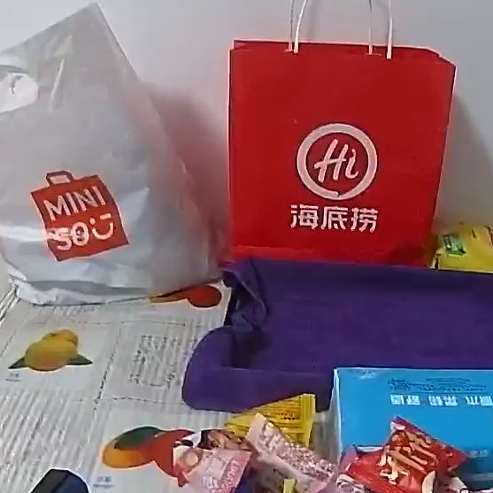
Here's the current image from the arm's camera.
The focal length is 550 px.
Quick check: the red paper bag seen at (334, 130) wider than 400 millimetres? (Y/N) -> N
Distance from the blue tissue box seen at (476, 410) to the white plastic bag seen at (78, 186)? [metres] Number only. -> 0.423
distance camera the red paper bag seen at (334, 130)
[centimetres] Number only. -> 53.6
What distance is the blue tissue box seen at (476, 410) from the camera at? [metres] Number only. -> 0.381
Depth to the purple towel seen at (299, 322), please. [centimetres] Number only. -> 56.6
